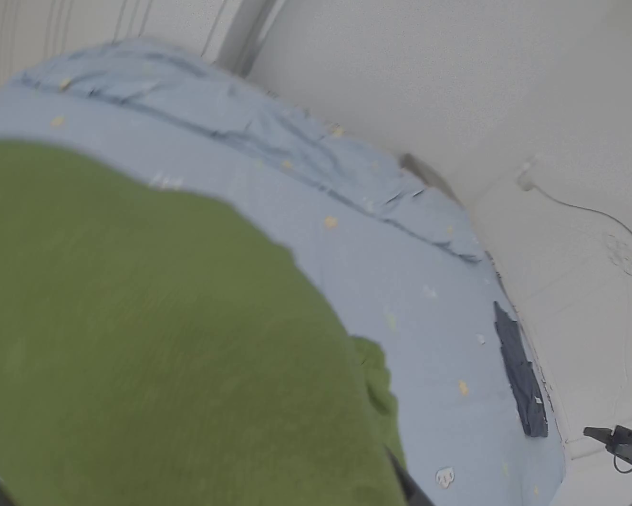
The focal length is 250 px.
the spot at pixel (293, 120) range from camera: 693 mm.
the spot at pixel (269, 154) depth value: 575 mm.
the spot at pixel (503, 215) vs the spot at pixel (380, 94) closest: The spot at pixel (503, 215).
